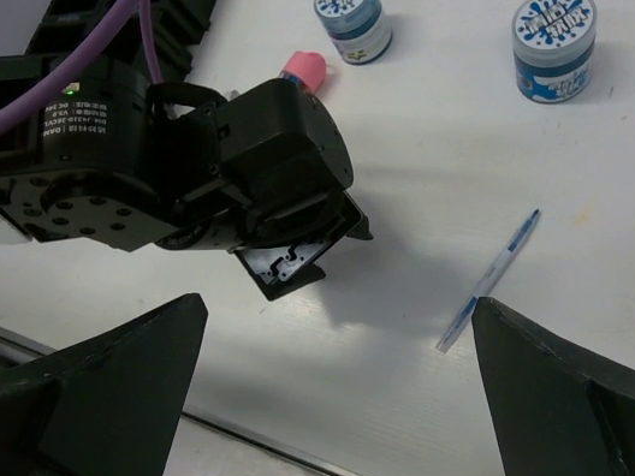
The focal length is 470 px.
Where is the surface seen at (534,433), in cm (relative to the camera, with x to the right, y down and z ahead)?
(4.5, 4.1, 9.4)

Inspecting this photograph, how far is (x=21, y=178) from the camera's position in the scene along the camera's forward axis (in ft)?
0.65

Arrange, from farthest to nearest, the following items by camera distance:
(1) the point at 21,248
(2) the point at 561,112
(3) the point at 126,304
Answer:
(1) the point at 21,248 → (3) the point at 126,304 → (2) the point at 561,112

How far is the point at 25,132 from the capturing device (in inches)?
7.92

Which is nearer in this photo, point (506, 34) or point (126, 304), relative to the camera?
point (506, 34)

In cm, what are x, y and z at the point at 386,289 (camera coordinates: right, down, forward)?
(6.3, 4.6, 42.3)

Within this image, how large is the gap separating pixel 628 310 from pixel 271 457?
0.32 m

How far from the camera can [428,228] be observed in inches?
16.71

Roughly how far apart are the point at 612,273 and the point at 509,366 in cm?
29.6

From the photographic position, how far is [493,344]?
124mm

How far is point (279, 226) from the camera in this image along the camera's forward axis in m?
0.33

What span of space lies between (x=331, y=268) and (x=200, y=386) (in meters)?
0.18

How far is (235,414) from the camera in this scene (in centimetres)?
44.9

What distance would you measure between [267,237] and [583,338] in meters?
0.25

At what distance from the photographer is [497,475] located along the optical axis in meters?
0.34

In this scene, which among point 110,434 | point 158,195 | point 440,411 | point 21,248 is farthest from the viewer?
point 21,248

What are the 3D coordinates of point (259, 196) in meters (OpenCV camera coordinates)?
(-0.031, -0.022, 0.256)

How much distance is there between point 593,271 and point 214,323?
35.6 centimetres

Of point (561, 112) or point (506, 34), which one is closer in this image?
point (561, 112)

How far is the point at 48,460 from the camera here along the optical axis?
0.08m

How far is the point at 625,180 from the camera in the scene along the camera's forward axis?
36.2cm

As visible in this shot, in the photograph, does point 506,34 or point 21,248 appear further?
point 21,248

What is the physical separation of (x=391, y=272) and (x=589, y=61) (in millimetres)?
246
